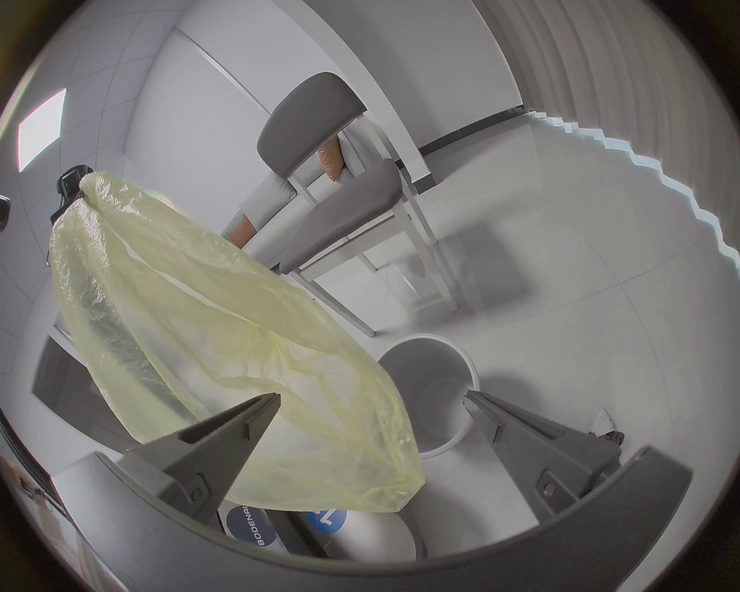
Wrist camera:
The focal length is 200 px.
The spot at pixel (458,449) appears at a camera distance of 39.9 centimetres.
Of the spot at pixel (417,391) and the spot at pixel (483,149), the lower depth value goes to the spot at pixel (417,391).
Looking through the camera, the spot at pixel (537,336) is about 42.9 centimetres away.
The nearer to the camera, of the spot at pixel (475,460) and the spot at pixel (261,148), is the spot at pixel (475,460).
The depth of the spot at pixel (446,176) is 116.6 centimetres.
